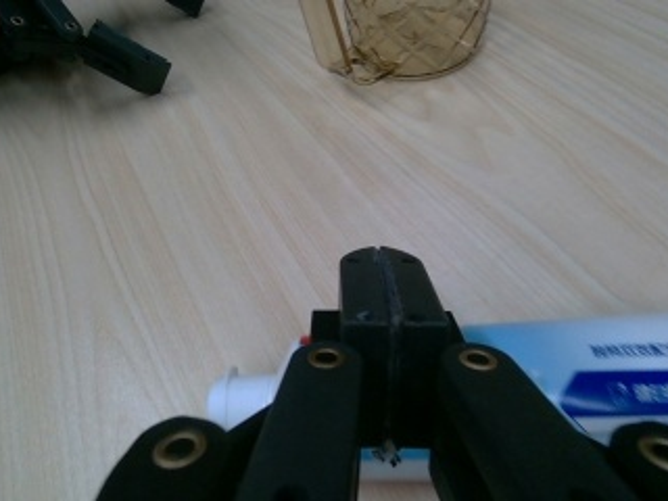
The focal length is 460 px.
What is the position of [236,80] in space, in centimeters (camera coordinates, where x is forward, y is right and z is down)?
(25.7, -5.5, -9.7)

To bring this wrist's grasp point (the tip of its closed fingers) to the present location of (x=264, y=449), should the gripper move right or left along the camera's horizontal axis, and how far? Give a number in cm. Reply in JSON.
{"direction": "left", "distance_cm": 1.6}

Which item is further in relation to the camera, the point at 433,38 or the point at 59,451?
the point at 433,38

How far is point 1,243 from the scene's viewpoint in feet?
0.696

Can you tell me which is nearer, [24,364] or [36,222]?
[24,364]

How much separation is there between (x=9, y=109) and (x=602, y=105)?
33.2cm

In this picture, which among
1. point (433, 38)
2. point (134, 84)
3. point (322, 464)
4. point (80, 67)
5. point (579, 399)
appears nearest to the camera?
point (322, 464)

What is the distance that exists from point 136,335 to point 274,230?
67mm

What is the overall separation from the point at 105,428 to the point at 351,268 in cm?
11.5

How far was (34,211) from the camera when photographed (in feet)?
0.725

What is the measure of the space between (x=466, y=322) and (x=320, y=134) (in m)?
0.116

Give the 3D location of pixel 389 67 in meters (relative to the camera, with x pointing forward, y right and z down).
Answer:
(0.228, 0.028, -0.092)

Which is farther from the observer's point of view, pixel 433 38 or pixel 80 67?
pixel 80 67

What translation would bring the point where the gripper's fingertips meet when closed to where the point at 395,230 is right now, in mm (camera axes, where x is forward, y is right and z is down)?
(70, 17, -14)

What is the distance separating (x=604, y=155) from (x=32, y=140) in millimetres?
293

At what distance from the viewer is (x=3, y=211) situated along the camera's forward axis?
225 mm

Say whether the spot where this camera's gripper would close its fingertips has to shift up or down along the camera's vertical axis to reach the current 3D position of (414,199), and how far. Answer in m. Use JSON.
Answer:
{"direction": "up", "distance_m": 0.028}

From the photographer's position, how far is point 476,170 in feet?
0.635

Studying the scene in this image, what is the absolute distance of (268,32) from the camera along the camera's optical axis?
11.03 inches

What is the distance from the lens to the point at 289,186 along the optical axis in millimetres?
204

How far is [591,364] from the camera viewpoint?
112mm

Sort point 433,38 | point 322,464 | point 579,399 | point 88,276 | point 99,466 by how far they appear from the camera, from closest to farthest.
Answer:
point 322,464
point 579,399
point 99,466
point 88,276
point 433,38

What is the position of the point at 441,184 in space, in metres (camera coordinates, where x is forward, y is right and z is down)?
(0.192, 0.045, -0.028)

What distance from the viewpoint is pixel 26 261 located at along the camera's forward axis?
203mm

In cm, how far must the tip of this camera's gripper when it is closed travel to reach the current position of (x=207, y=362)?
8.0

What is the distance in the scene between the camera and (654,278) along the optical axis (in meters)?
0.155

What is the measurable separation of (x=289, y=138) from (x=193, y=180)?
5.0 centimetres
